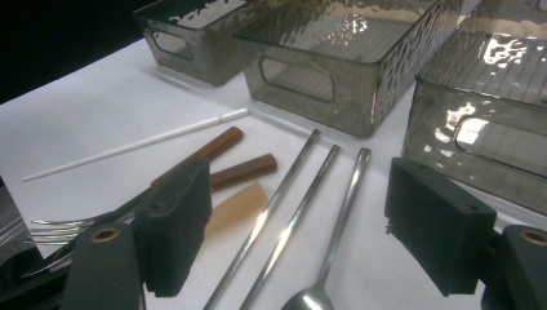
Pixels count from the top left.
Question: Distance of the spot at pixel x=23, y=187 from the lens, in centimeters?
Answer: 28.3

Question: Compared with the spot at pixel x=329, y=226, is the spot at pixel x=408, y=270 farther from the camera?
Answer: No

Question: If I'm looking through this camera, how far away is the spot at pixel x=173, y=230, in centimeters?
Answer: 6.7

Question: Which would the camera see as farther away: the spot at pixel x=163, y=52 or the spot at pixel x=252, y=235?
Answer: spot at pixel x=163, y=52

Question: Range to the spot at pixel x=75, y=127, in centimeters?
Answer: 34.9

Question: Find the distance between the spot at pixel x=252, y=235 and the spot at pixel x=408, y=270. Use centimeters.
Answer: 10.6

